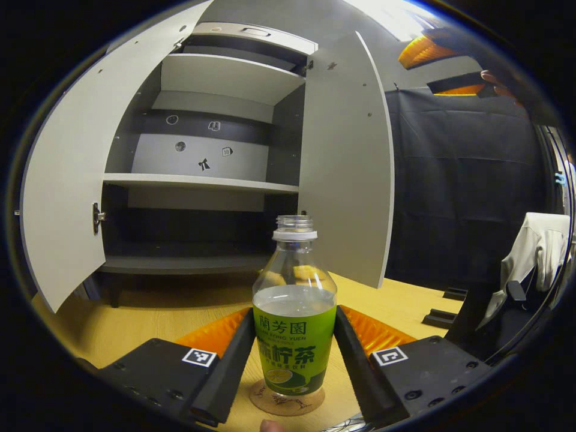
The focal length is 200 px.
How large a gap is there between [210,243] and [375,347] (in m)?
0.564

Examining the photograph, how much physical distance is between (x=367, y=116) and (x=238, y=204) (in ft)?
1.655

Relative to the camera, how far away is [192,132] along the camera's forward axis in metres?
0.570

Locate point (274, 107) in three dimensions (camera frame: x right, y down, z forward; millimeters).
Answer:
(-61, -533, 704)

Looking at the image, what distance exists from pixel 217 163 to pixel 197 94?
13.94 inches

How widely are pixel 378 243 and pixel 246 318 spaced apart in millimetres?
245

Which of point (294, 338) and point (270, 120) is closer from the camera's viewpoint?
point (294, 338)

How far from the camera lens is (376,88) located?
0.266 meters

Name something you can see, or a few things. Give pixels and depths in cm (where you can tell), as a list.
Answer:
- white garment (534, 258)
- round brown coaster (287, 401)
- wooden table (150, 312): 30.8 cm
- clear bottle (294, 324)

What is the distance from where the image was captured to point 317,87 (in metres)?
0.427

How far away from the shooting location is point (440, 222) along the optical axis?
2.573ft

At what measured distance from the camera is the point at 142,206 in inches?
18.86

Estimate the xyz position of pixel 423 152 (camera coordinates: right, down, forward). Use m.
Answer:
(0.778, -0.423, 0.845)

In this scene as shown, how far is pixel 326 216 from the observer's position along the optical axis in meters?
0.396

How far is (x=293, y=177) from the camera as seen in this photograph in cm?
53.7

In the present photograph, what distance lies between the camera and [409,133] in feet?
2.959

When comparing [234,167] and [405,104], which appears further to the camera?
[405,104]

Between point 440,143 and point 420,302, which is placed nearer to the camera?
point 420,302
